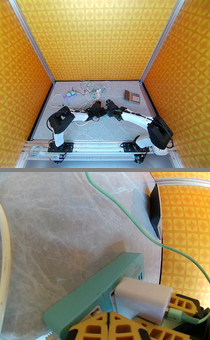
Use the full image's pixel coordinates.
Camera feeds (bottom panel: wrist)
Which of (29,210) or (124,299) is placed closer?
(29,210)

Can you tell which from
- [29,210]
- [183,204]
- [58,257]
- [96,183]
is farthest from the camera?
[183,204]

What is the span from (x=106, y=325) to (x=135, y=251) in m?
0.17

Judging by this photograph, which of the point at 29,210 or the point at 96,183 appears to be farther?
the point at 96,183

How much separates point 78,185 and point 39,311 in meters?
0.13

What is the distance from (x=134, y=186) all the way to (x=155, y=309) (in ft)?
0.83

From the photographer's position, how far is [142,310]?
0.276 ft

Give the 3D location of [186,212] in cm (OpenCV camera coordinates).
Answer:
(42.2, -24.7, 40.7)

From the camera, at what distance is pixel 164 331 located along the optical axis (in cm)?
6.8

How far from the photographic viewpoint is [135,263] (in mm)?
140

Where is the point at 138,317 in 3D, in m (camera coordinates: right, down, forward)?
(0.031, 0.055, 0.089)

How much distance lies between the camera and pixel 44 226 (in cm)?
7.8

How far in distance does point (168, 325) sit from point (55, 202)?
18.1 centimetres

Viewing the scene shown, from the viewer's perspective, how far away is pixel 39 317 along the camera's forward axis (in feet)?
0.24

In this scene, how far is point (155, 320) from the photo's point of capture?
0.08m

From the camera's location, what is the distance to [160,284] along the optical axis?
53.5 cm

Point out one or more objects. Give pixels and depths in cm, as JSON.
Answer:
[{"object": "plug", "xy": [143, 301], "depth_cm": 8.2}, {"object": "strip", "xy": [92, 296], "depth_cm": 9.2}]

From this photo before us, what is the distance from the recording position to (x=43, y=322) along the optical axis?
0.08 meters
